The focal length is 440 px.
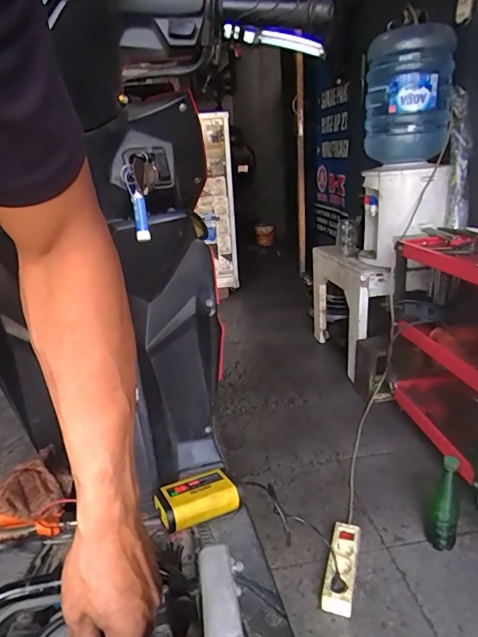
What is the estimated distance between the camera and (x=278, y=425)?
139.0 cm

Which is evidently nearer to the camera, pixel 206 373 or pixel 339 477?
pixel 206 373

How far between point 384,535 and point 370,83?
53.25 inches

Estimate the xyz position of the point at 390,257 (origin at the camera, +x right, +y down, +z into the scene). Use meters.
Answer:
(0.497, -0.200, 1.433)

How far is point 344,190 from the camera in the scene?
8.076ft

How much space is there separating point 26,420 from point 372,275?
1.126m

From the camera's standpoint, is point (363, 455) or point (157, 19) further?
point (363, 455)

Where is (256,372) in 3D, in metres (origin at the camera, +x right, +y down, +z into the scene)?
(0.067, 0.213, 1.708)

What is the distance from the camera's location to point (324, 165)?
2743 mm

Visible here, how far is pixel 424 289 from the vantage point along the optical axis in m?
1.454

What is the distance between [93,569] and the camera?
1.150 ft

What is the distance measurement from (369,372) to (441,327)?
0.369 metres

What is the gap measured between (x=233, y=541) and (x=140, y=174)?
53.7 cm

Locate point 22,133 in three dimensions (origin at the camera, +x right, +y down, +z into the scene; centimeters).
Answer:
(-13.0, -11.1, 26.2)

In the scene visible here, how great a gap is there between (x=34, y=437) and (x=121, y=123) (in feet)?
1.689

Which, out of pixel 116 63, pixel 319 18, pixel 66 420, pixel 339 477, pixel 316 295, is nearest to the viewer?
pixel 66 420

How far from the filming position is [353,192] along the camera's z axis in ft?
7.632

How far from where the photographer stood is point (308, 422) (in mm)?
1396

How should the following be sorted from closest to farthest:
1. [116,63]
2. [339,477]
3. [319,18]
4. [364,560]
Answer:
[319,18], [116,63], [364,560], [339,477]

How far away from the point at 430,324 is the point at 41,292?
109.5cm

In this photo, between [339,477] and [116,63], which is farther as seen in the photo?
[339,477]

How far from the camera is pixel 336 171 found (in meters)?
2.572

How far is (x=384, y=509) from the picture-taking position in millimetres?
1032
